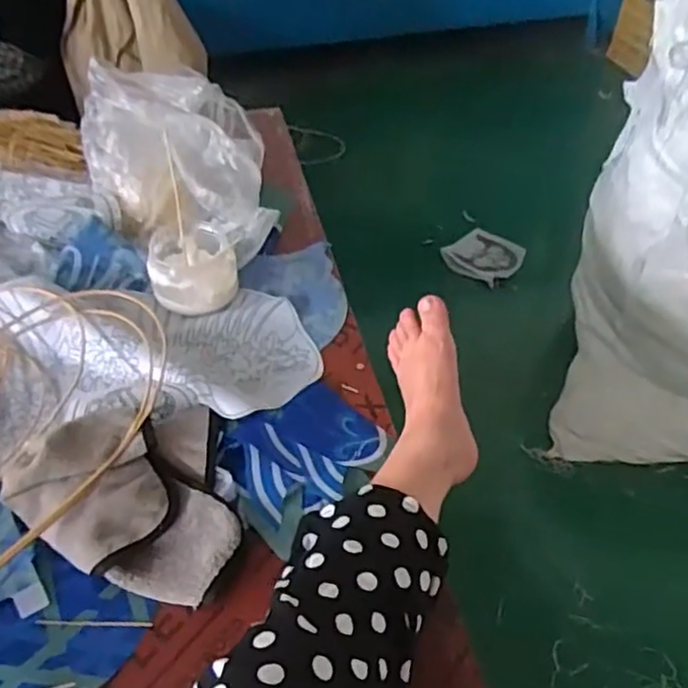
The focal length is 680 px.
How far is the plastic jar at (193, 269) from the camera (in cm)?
91.3
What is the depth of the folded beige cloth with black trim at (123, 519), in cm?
71.4
